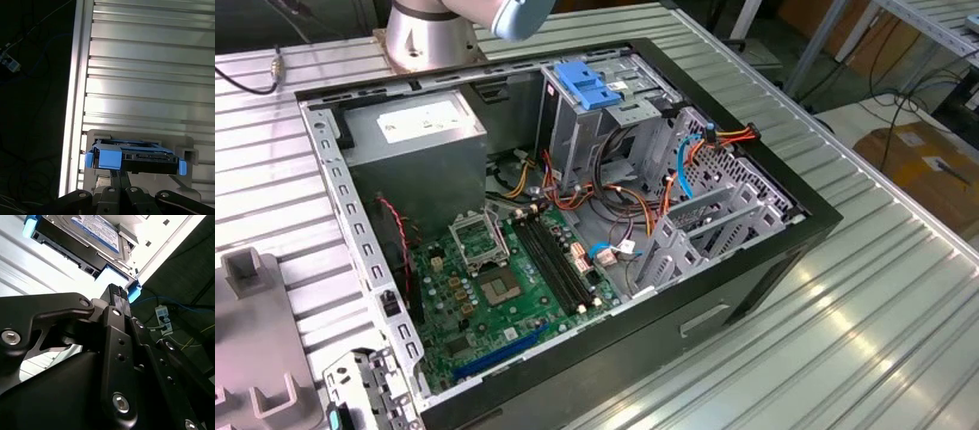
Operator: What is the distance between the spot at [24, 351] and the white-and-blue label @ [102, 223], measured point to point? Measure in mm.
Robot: Around 242 millimetres, point to point.
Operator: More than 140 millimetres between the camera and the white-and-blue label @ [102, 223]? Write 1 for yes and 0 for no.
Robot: 1
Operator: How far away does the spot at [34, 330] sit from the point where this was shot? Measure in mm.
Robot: The spot at [34, 330] sits about 93 millimetres away.
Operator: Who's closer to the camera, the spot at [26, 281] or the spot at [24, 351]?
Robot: the spot at [24, 351]
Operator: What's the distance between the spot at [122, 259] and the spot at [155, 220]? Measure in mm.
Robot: The distance is about 135 millimetres.
